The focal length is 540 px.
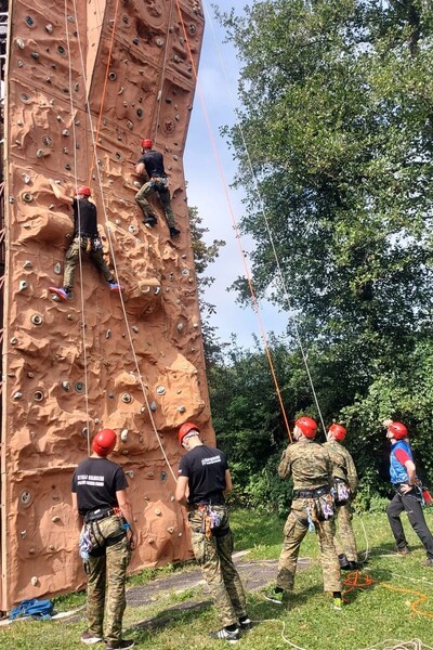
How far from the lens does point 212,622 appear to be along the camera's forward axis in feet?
15.7

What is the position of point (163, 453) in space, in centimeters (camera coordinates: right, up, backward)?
(-80, -195, -826)

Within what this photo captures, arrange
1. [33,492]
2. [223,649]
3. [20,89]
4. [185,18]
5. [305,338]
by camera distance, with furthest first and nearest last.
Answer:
[305,338], [185,18], [20,89], [33,492], [223,649]

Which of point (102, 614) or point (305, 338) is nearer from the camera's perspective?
point (102, 614)

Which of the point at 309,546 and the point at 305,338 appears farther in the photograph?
the point at 305,338

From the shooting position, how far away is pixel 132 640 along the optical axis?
4.43 meters

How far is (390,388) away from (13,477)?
26.3 feet

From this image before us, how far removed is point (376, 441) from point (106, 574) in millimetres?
9927

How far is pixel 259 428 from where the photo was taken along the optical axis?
49.2 feet

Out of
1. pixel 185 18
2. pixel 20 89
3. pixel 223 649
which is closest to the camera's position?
pixel 223 649

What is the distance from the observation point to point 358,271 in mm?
12062

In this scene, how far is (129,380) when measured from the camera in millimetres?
8227

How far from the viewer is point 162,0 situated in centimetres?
1024

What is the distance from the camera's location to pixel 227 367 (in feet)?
55.9

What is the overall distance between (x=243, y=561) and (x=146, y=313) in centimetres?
408

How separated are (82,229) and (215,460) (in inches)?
177

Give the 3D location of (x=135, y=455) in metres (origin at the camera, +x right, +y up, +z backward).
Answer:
(-1.20, -1.94, -8.11)

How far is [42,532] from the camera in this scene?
21.9ft

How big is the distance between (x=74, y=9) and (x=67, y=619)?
901cm

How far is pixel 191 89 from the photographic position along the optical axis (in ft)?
35.2

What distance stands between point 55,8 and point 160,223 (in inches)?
148

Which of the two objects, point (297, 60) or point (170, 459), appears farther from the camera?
point (297, 60)

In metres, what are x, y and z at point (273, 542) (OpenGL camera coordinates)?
(1.08, -4.14, -10.38)
